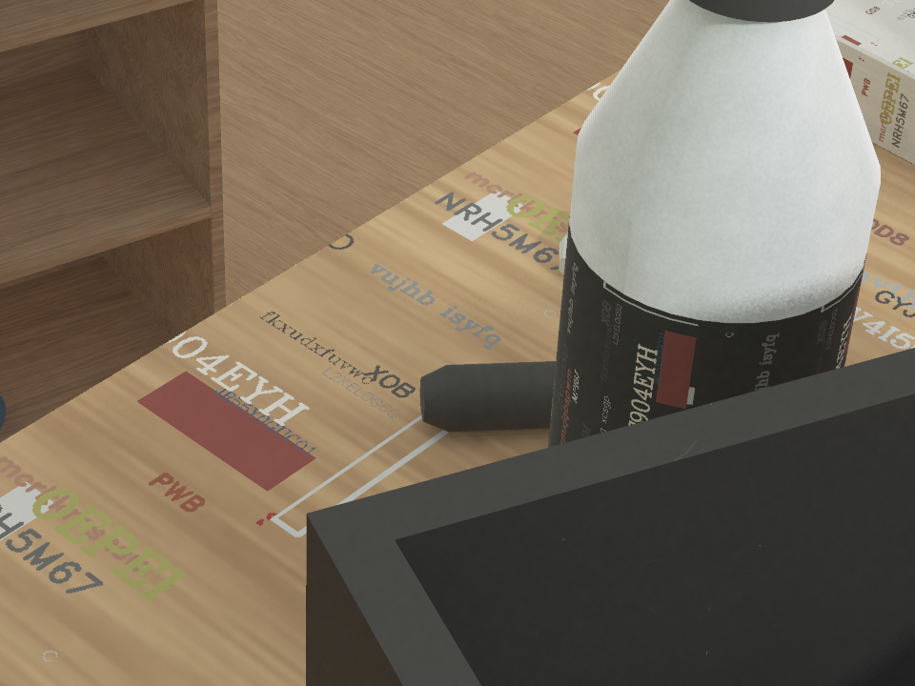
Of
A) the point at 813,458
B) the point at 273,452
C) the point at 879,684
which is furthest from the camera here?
the point at 273,452

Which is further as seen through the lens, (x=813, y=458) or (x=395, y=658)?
(x=813, y=458)

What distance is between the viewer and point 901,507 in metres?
0.301

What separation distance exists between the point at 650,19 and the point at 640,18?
10mm

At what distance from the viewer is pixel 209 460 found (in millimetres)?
522

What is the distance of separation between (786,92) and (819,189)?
19 mm

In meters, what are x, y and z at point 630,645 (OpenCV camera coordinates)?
(0.023, 0.040, 0.294)

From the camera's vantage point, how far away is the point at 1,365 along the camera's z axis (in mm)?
1928

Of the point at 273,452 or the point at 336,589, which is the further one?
the point at 273,452

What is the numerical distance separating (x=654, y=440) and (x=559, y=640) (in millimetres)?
30

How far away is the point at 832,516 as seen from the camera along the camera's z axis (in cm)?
29.6

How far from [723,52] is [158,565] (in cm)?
18.3

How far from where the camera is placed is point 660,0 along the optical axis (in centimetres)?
247.0

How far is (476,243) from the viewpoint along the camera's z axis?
592mm

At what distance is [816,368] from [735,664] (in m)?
0.127

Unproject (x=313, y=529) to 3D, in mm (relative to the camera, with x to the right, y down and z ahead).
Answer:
(-17, 22, 264)

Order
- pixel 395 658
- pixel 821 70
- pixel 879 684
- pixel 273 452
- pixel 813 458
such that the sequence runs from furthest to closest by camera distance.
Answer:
pixel 273 452 > pixel 821 70 > pixel 879 684 > pixel 813 458 > pixel 395 658

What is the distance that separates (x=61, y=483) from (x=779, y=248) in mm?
194

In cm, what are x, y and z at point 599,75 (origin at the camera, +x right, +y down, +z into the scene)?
(14.9, -27.9, 234.6)

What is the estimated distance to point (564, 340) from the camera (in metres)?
0.440

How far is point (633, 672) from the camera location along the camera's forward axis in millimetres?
298

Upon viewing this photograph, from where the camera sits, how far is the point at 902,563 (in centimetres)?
30.9

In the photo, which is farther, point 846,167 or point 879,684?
point 846,167
